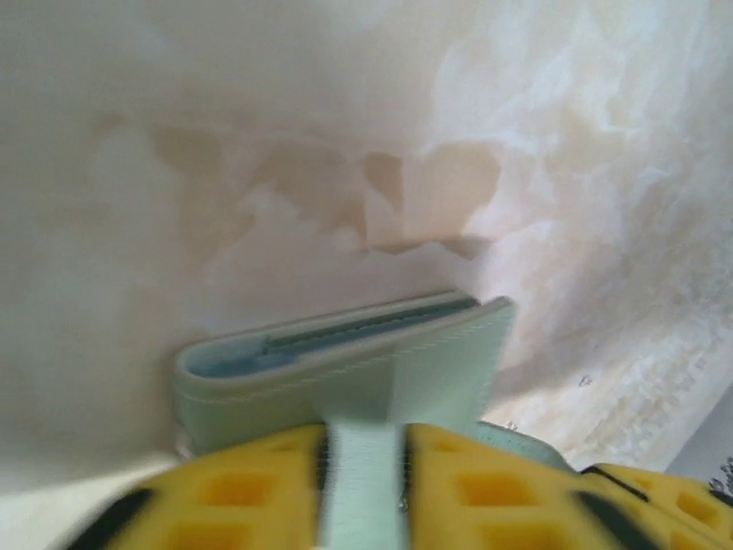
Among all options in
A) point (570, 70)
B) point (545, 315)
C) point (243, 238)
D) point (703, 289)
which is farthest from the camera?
point (703, 289)

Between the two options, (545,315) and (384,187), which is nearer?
(384,187)

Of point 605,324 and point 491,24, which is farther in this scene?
point 605,324

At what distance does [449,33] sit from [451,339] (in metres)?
0.06

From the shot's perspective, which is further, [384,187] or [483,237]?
[483,237]

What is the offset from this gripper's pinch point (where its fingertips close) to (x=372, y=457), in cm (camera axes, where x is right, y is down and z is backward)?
(0.2, 0.7, -0.9)

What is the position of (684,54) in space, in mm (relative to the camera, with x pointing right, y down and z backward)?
(91, -63, -125)

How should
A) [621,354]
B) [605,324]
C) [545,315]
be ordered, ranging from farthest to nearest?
1. [621,354]
2. [605,324]
3. [545,315]

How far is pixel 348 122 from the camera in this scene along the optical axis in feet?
0.25

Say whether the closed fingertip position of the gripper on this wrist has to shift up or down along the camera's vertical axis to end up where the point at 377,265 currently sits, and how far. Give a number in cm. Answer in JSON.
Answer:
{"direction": "up", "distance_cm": 3.7}

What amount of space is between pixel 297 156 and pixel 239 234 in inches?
0.64

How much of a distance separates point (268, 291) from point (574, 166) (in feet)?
0.30

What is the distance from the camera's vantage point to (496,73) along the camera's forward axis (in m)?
0.09

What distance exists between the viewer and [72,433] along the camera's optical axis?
0.250 feet

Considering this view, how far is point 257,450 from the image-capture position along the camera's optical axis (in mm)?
76

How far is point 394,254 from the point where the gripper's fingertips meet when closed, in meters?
0.04

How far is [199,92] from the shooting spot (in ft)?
0.20

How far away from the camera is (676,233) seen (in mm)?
187

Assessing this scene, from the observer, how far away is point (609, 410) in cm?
26.5

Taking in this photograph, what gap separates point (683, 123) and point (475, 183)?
9.4 centimetres

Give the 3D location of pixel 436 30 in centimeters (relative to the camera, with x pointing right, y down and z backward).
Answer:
(1.4, -4.3, -7.8)

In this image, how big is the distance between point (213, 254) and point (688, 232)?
0.21m

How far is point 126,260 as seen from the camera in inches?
2.66

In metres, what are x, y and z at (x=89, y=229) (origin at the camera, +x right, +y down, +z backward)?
(-0.038, -0.007, -0.063)

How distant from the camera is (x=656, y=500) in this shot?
5.05 inches

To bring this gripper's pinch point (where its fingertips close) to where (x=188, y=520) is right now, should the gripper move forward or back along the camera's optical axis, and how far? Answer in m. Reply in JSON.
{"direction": "back", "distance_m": 0.036}
